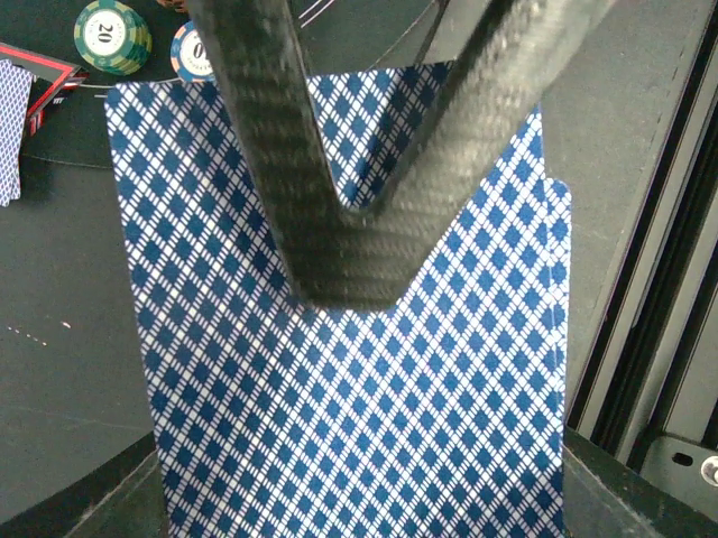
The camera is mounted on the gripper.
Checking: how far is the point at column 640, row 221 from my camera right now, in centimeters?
24.5 centimeters.

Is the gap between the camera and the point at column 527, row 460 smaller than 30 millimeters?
nope

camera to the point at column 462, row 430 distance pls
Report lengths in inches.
The camera is 2.6 inches from the point at column 462, row 430.

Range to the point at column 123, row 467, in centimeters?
That's 6.3 centimeters.

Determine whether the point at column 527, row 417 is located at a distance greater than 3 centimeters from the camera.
yep

